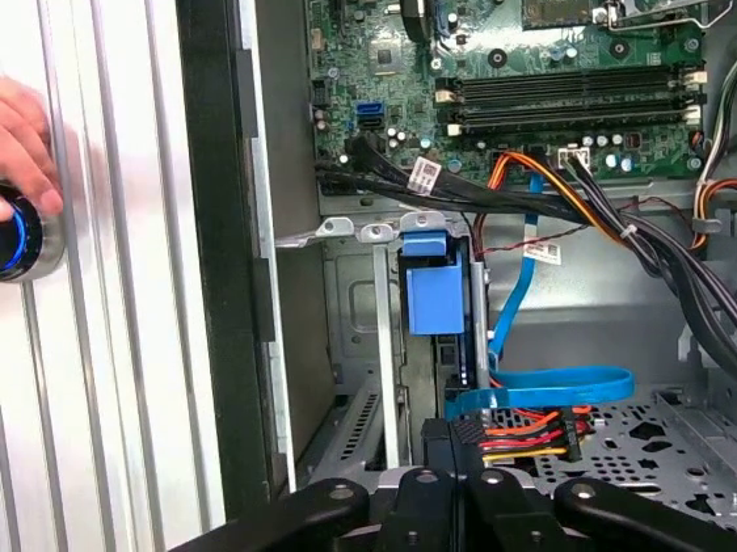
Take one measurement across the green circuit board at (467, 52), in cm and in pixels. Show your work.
True size ≈ 24.6 cm
Endpoints: (308, 52), (700, 52)
Size in pixels = 700 - 308 = 392 px
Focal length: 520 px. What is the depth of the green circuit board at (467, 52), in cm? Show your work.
Depth = focal length · true size / size in pixels = 520 · 24.6 / 392 = 32.6 cm
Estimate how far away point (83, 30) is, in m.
0.369
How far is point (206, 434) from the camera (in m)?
0.387
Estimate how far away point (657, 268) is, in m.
0.275
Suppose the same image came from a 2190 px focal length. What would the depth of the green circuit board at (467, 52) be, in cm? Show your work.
Depth = focal length · true size / size in pixels = 2190 · 24.6 / 392 = 137.4 cm
